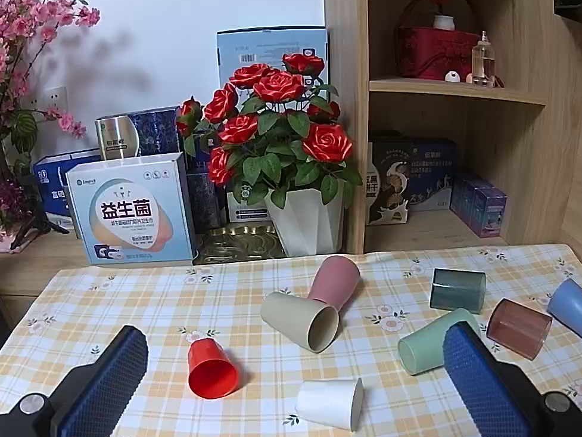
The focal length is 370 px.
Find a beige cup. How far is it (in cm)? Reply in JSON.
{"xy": [310, 324], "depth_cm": 47.4}
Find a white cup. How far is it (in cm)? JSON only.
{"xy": [333, 402], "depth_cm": 36.3}
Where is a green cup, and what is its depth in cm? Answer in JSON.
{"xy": [422, 347], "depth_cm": 43.2}
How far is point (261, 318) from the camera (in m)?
0.582
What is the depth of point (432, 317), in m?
0.559
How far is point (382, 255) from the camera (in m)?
0.730
